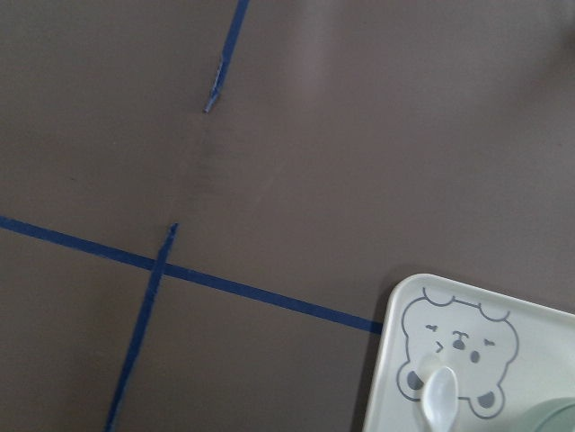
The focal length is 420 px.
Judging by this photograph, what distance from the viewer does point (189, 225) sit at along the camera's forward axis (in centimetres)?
37.6

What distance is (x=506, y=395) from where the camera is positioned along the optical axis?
0.378 meters

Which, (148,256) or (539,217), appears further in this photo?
(539,217)

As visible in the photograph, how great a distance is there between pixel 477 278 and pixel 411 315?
0.075 m

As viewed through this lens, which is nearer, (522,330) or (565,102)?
(522,330)

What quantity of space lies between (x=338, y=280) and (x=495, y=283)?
0.496 ft

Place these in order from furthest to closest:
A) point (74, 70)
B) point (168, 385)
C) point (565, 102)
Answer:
1. point (565, 102)
2. point (74, 70)
3. point (168, 385)

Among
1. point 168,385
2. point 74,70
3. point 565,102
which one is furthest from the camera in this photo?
point 565,102

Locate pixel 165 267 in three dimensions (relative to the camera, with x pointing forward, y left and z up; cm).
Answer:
(36.9, 10.8, -4.3)

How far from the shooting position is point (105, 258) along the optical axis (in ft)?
1.196

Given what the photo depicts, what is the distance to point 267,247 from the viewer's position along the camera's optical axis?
38.0cm

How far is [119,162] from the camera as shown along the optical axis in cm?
37.8

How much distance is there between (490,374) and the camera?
38.0 centimetres

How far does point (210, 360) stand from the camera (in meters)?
0.361

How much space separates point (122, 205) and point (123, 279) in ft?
0.214

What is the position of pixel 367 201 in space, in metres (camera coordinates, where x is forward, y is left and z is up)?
(0.396, -0.075, 0.016)

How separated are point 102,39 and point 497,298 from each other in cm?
44.2

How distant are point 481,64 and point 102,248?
0.411m

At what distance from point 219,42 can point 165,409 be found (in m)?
0.337

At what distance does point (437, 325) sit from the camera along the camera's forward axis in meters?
0.382

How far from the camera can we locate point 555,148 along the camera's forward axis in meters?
0.425

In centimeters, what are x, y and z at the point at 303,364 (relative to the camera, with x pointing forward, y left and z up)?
(36.8, -1.3, -12.9)
